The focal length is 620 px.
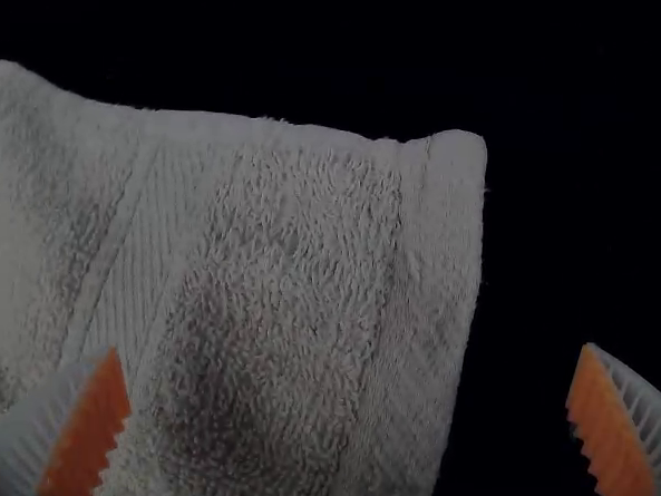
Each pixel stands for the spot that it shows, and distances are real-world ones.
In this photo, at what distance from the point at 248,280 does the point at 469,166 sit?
53mm

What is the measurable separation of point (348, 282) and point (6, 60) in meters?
0.142

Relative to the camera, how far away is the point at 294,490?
115mm

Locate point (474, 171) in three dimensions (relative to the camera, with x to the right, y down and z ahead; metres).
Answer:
(0.030, -0.016, 0.124)

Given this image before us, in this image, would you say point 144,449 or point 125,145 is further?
point 125,145

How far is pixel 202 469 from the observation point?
120 mm

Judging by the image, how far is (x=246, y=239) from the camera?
5.35 inches

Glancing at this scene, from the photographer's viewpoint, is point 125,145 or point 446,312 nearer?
point 446,312

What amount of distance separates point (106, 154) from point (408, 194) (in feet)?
0.268

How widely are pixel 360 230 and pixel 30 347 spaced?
8.8 centimetres

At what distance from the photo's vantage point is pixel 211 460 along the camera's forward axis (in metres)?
0.120

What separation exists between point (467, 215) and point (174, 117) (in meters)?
0.079

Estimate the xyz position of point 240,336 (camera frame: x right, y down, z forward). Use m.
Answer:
(-0.019, 0.019, 0.129)

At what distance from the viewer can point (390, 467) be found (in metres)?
0.113

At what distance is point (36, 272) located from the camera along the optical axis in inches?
5.60

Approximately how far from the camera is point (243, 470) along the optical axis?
118 mm

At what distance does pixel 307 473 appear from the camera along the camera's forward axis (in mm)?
116

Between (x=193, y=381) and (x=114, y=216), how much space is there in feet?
0.158

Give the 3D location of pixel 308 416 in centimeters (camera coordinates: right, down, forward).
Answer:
(-0.5, 3.4, 12.0)

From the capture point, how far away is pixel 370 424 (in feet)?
0.384
